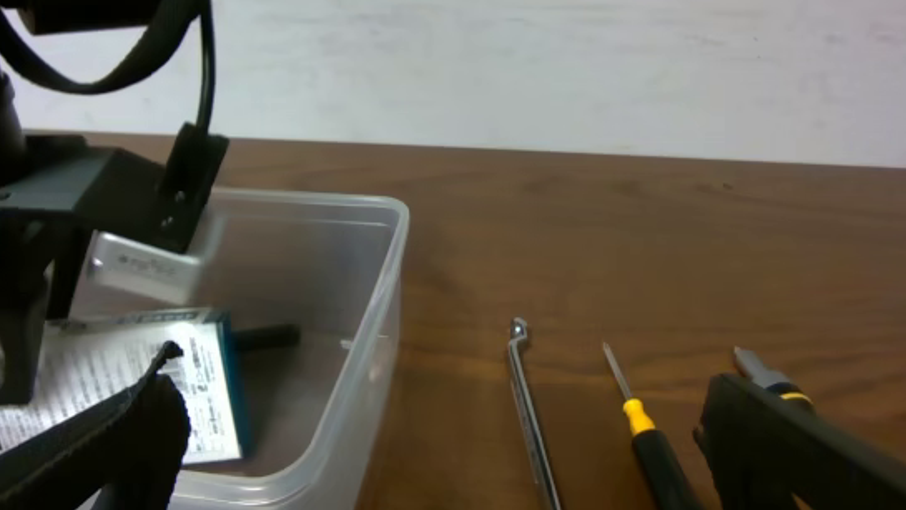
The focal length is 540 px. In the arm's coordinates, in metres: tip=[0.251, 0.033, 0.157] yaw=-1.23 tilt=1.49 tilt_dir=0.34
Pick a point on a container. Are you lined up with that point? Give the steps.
Container: at (305, 266)
Spot straight below the gripper: below the picture
Error right in the picture ≈ -0.089 m
Error up in the picture ≈ 0.213 m
Picture right, in the arm's axes = (cos(yaw), sin(yaw)) = (cos(-1.23), sin(-1.23)) = (0.334, -0.942)
Picture up, in the arm's axes = (-sin(yaw), cos(yaw)) = (0.942, 0.334)
Move = error right · picture right + error up · picture up = -0.089 · (0.334, -0.942) + 0.213 · (0.942, 0.334) = (0.171, 0.155) m
Target = tip + move = (0.251, 0.033) + (0.171, 0.155) = (0.422, 0.188) m
Length of the move = √(0.171² + 0.155²) = 0.231 m
Lined up (within 0.02 m)? 0.231 ≥ 0.02, so no
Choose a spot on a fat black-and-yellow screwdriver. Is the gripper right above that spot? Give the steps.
Fat black-and-yellow screwdriver: at (667, 480)
Spot straight below the gripper: below the picture
Error right in the picture ≈ 0.100 m
Error up in the picture ≈ 0.095 m
Picture right, in the arm's axes = (cos(yaw), sin(yaw)) = (cos(-1.23), sin(-1.23)) = (0.334, -0.942)
Picture up, in the arm's axes = (-sin(yaw), cos(yaw)) = (0.942, 0.334)
Move = error right · picture right + error up · picture up = 0.100 · (0.334, -0.942) + 0.095 · (0.942, 0.334) = (0.123, -0.062) m
Target = tip + move = (0.251, 0.033) + (0.123, -0.062) = (0.374, -0.029) m
Length of the move = √(0.123² + (-0.062)²) = 0.138 m
Lined up (within 0.02 m)? 0.138 ≥ 0.02, so no
